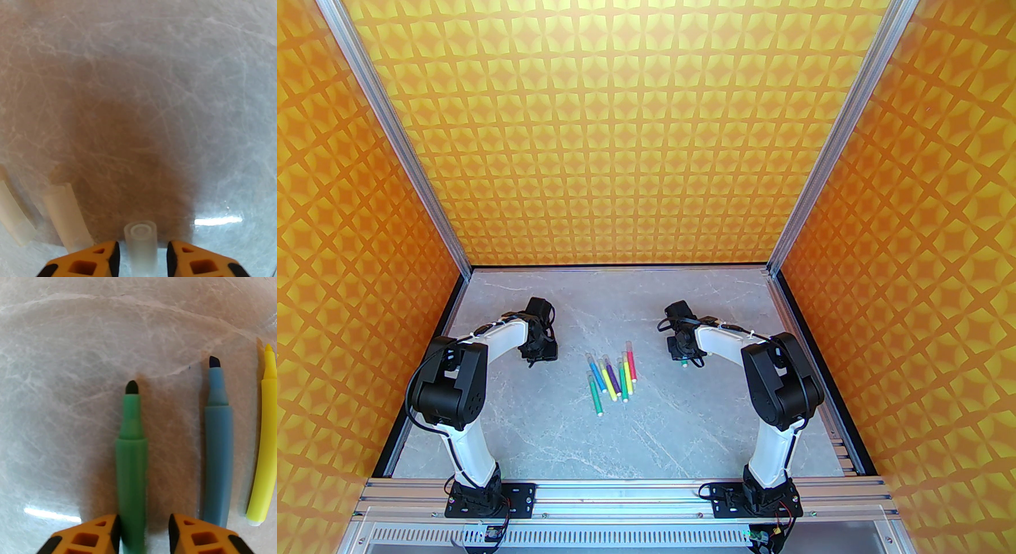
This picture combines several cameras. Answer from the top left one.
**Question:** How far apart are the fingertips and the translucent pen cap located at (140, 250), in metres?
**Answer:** 0.011

